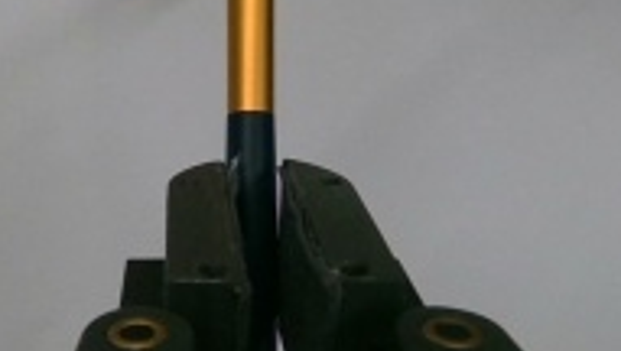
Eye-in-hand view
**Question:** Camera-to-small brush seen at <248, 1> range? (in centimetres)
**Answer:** 9.7

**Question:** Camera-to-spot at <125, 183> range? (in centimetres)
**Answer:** 20.6

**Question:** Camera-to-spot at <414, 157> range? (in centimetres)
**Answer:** 22.7

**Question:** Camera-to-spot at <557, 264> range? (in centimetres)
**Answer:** 21.6

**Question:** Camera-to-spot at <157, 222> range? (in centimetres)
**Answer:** 20.2

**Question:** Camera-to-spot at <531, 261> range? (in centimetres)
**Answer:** 21.5

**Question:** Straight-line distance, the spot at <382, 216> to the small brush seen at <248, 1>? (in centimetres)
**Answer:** 12.6

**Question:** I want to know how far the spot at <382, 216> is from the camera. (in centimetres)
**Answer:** 21.5

